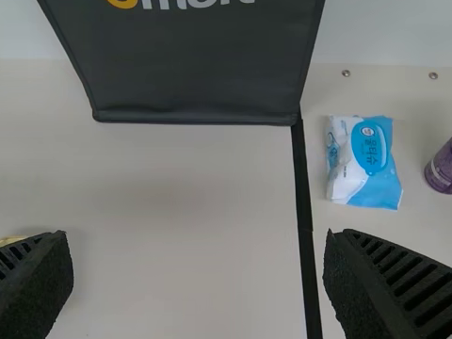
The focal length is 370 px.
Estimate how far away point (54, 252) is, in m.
0.10
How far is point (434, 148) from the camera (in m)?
0.53
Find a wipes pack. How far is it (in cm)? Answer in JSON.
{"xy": [363, 177], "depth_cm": 44.8}
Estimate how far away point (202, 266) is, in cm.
45.1
